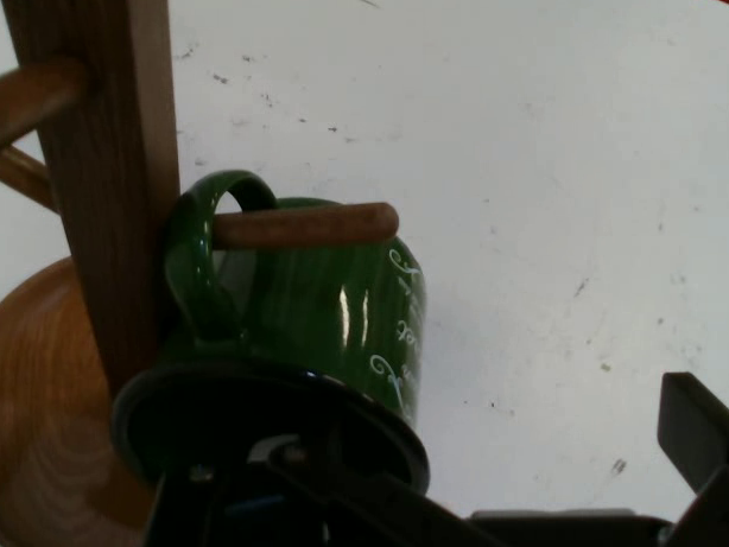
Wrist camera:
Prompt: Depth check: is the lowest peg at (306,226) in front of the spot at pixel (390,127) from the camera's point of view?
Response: yes

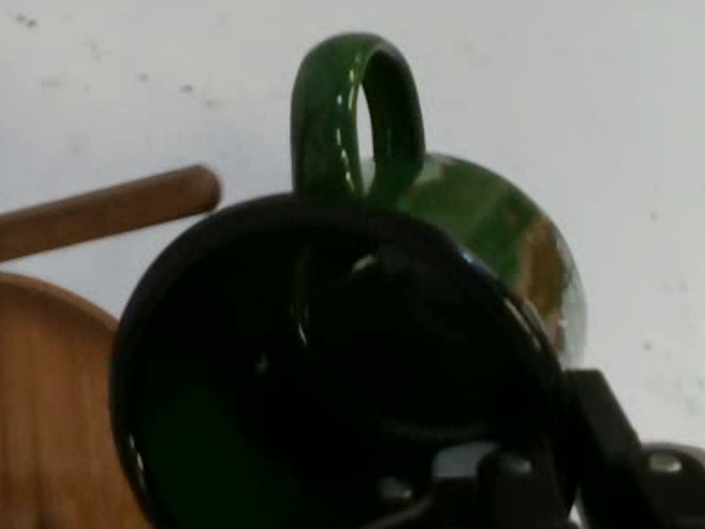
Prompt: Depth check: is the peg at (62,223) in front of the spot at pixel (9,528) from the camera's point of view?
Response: yes

